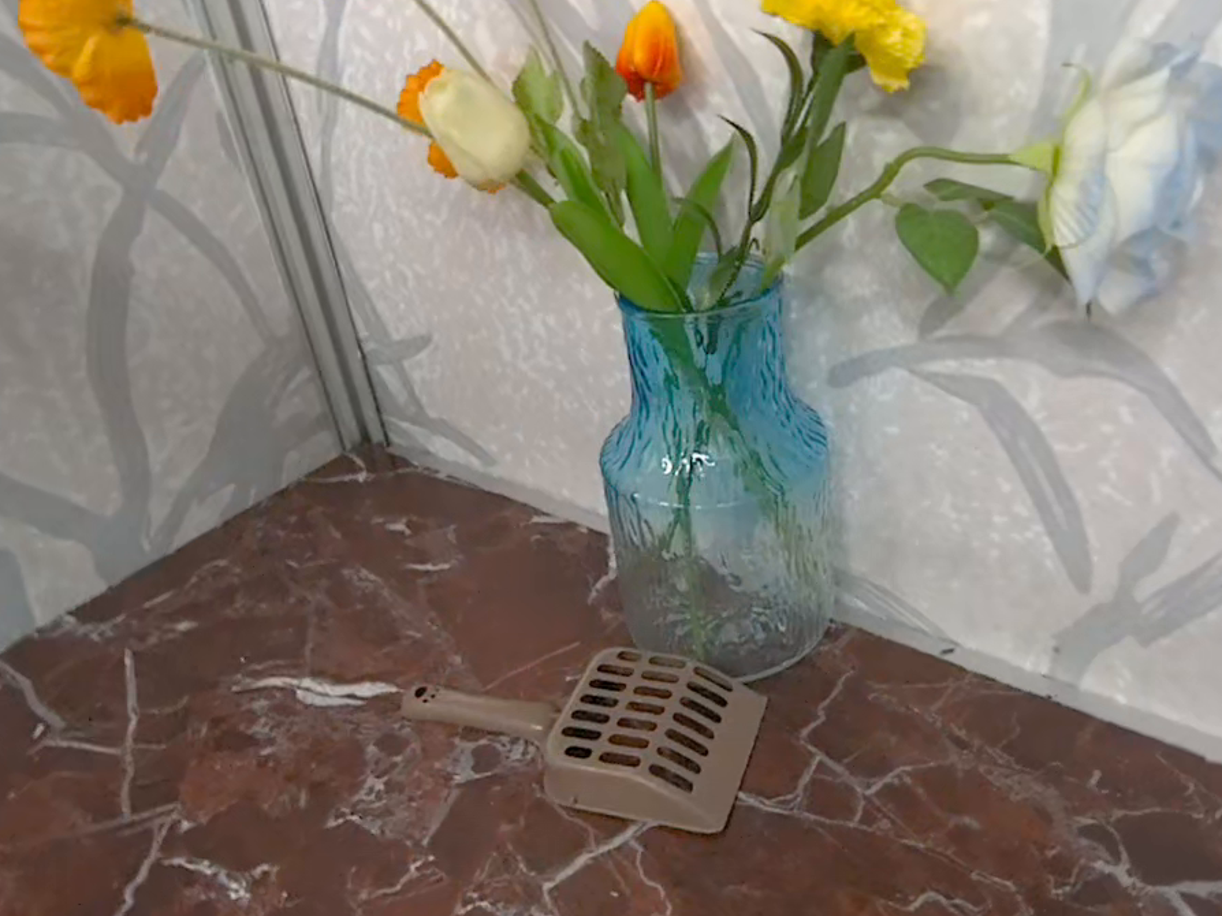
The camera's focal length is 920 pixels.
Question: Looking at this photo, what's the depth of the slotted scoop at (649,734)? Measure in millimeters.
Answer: 448 millimeters

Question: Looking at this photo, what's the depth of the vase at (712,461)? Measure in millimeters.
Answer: 469 millimeters

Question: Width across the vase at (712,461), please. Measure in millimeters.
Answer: 118 millimeters

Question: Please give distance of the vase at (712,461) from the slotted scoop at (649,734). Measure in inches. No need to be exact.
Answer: 5 inches

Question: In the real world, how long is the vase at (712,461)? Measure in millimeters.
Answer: 187 millimeters

